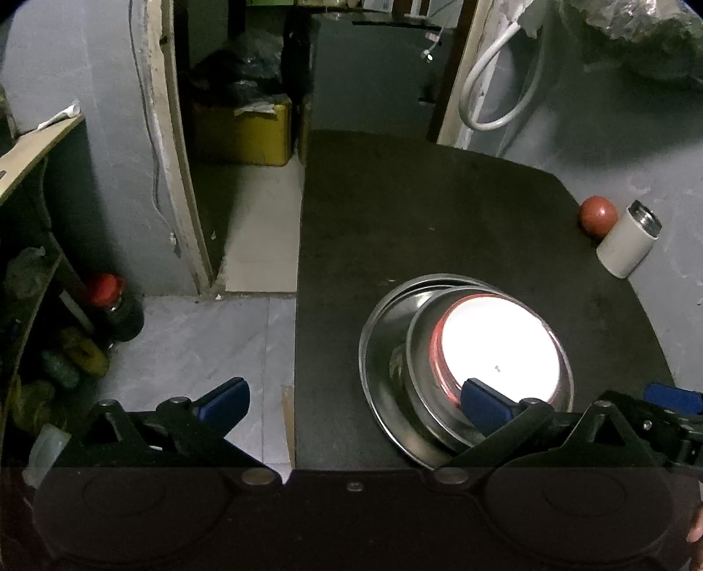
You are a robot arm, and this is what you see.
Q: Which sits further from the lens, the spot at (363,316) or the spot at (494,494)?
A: the spot at (363,316)
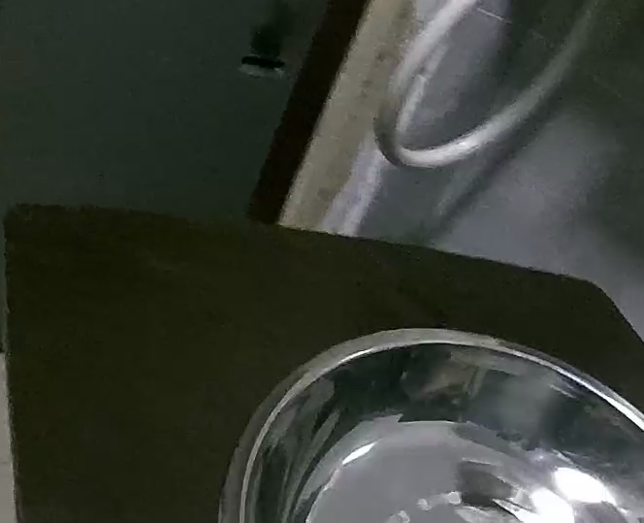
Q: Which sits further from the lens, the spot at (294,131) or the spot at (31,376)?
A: the spot at (294,131)
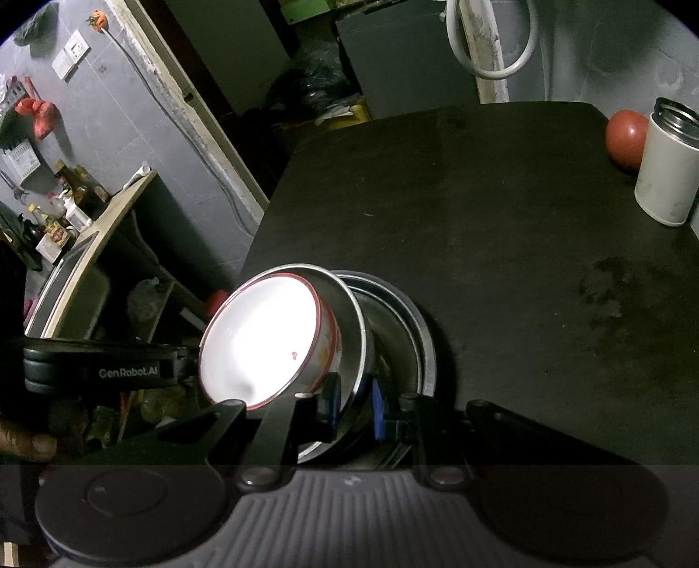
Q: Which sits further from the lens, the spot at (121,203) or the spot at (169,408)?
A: the spot at (169,408)
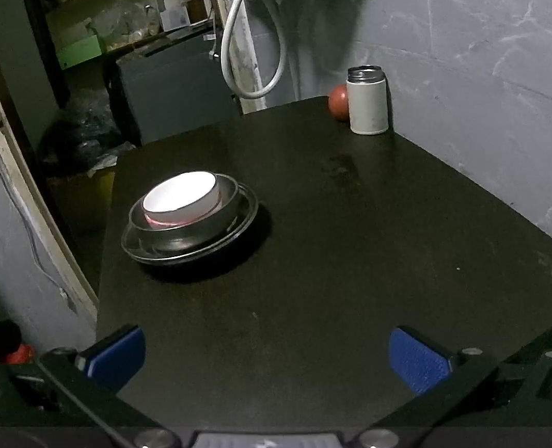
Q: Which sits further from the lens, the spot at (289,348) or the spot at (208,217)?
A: the spot at (208,217)
